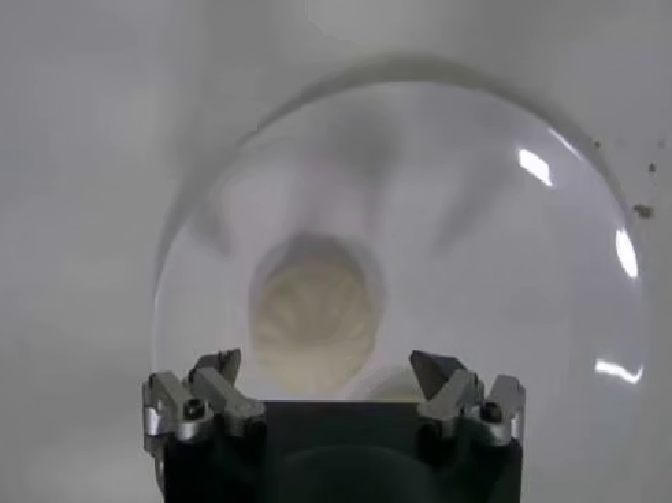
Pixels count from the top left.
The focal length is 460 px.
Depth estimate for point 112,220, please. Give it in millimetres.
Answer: About 278 mm
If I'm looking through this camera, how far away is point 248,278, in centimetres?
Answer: About 28.3 cm
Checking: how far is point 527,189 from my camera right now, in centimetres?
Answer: About 30.2 cm
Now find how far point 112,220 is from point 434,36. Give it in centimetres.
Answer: About 23.7 cm
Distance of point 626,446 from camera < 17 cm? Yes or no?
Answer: No
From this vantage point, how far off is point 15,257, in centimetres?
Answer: About 27.1 cm
